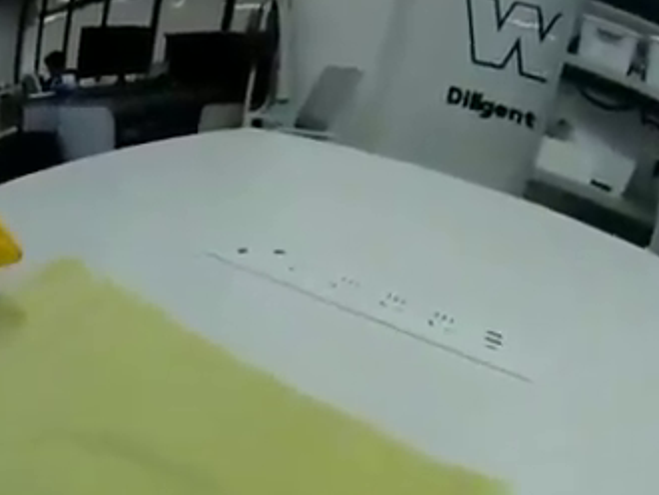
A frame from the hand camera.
The picture puts the spot at (364, 354) at a depth of 26.5 centimetres.
How much farther the spot at (286, 84) is than the spot at (654, 42) from the camera: 114.0 centimetres.
Of the spot at (158, 194) and the spot at (272, 474), the more distant from the viewpoint is the spot at (158, 194).
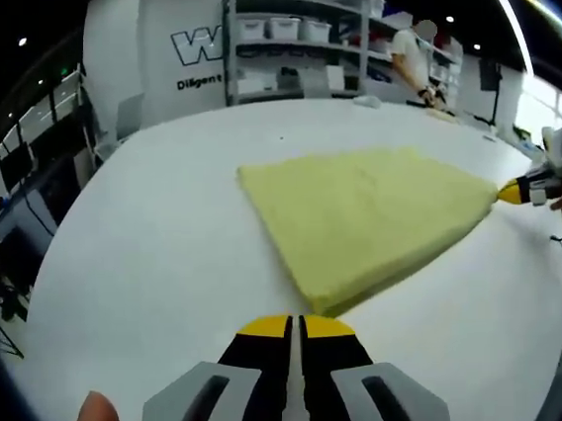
The picture puts the spot at (272, 92) at a depth of 185.2 centimetres.
How much farther the spot at (401, 230) is than the spot at (268, 333) from the camera: 8.9 centimetres.
Of the spot at (178, 234) and the spot at (251, 272), the more distant from the viewpoint is the spot at (178, 234).
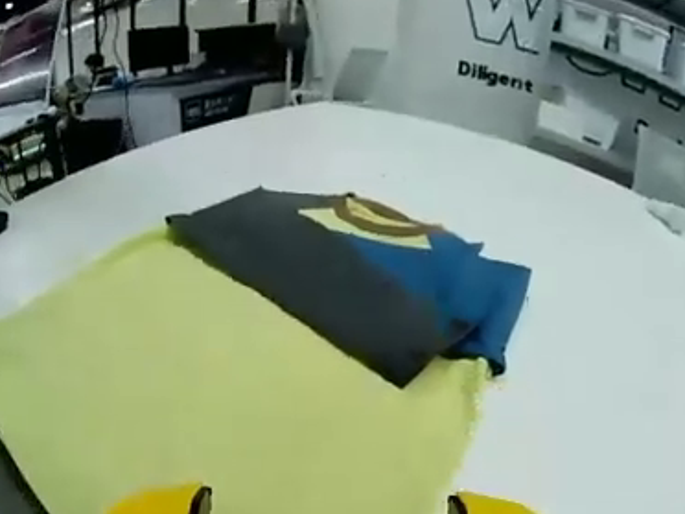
The picture puts the spot at (363, 102) at a depth of 219.9 centimetres.
How much farther the spot at (459, 34) is than the spot at (313, 198) from the camera: 181.4 centimetres.
Of the spot at (151, 198) and the spot at (174, 288), the more distant from the viewpoint is the spot at (151, 198).
